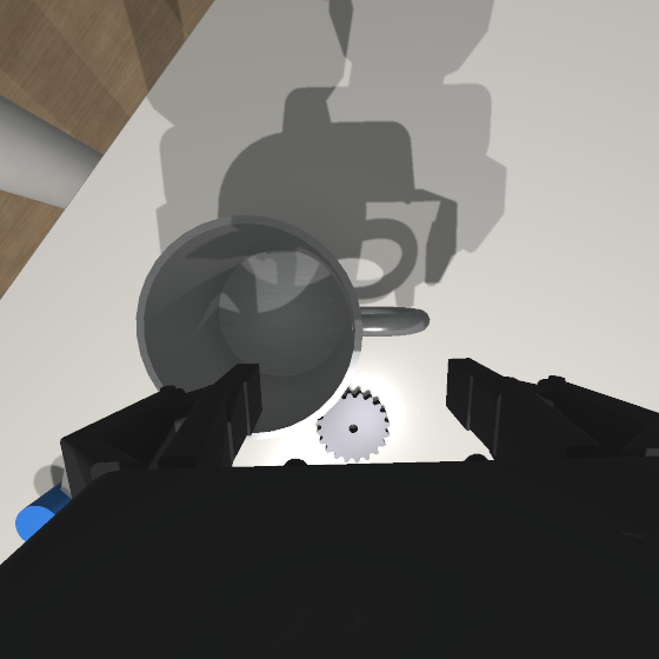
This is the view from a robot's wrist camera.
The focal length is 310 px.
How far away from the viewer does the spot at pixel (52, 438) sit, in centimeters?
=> The spot at pixel (52, 438) is at a depth of 22.2 cm.
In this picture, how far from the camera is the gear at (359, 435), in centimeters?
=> The gear at (359, 435) sits 21.3 cm from the camera.
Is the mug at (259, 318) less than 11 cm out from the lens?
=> no
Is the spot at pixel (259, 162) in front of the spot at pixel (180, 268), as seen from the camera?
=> no
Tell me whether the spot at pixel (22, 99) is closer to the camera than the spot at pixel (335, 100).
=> no
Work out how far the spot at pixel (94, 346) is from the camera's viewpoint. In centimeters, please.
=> The distance from the camera to the spot at pixel (94, 346) is 21.3 cm.
